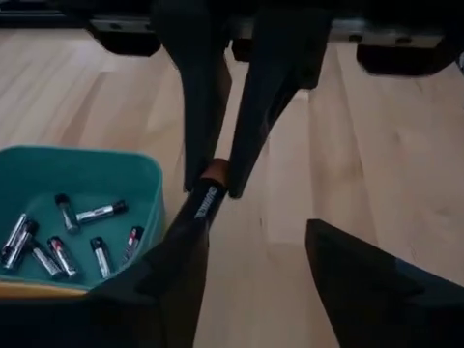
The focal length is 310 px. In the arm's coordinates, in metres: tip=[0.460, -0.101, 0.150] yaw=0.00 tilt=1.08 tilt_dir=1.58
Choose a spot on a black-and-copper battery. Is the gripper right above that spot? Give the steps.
Black-and-copper battery: pixel (61, 251)
Where the gripper would land: (244, 341)
Offset right in the image ≈ -0.146 m
Offset up in the image ≈ 0.063 m
Image right, in the arm's axes = (cos(yaw), sin(yaw)) = (cos(0.00), sin(0.00)) = (1.000, 0.000)
Image up, in the arm's axes = (-sin(yaw), cos(yaw)) = (0.000, 1.000)
Move = offset right × image right + offset up × image up = -0.146 × (1.000, 0.000) + 0.063 × (0.000, 1.000) = (-0.146, 0.063) m
Goal = tip + move = (0.460, -0.101) + (-0.146, 0.063) = (0.314, -0.038) m
Length of the move = √((-0.146)² + 0.063²) = 0.159 m
Lined up (within 0.02 m)? 0.159 ≥ 0.02, so no
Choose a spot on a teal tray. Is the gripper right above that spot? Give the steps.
Teal tray: pixel (28, 173)
Where the gripper would land: (244, 341)
Offset right in the image ≈ -0.187 m
Offset up in the image ≈ 0.124 m
Image right, in the arm's axes = (cos(yaw), sin(yaw)) = (cos(0.00), sin(0.00)) = (1.000, 0.000)
Image up, in the arm's axes = (-sin(yaw), cos(yaw)) = (0.000, 1.000)
Move = offset right × image right + offset up × image up = -0.187 × (1.000, 0.000) + 0.124 × (0.000, 1.000) = (-0.187, 0.124) m
Goal = tip + move = (0.460, -0.101) + (-0.187, 0.124) = (0.273, 0.023) m
Length of the move = √((-0.187)² + 0.124²) = 0.224 m
Lined up (within 0.02 m)? 0.224 ≥ 0.02, so no
